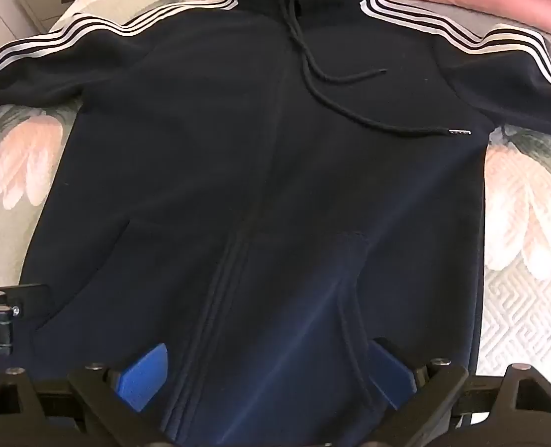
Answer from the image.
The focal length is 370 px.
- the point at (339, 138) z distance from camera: 38.7 cm
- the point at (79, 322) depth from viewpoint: 32.4 cm
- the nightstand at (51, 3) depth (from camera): 100.0 cm
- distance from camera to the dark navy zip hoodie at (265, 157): 38.5 cm
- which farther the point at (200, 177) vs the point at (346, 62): the point at (346, 62)
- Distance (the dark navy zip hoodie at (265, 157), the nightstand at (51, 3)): 127.3 cm
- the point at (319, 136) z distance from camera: 39.0 cm
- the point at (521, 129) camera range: 38.5 cm
